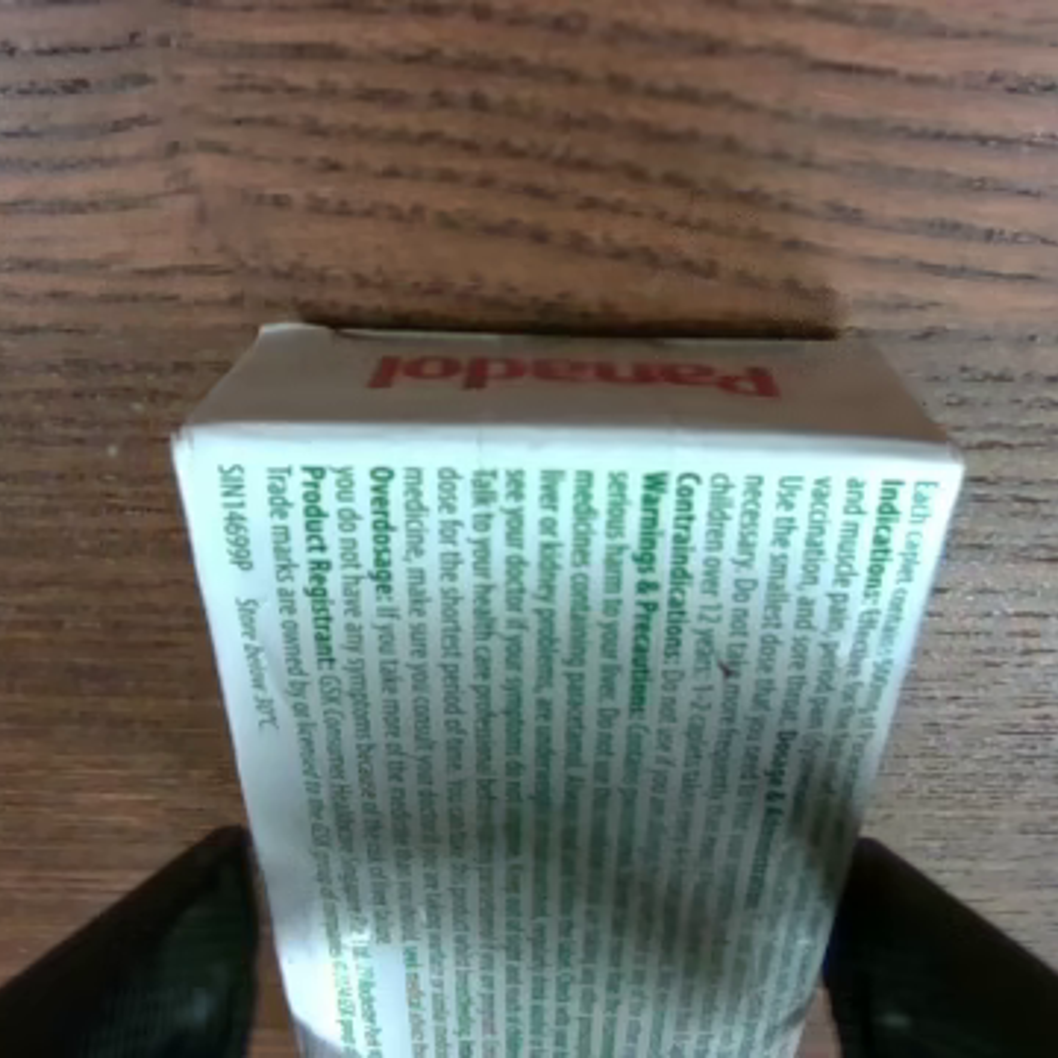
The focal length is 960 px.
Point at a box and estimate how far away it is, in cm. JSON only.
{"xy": [565, 548], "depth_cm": 6.4}
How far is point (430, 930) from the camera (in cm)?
8.3
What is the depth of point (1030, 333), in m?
0.083
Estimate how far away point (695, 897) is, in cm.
8.2
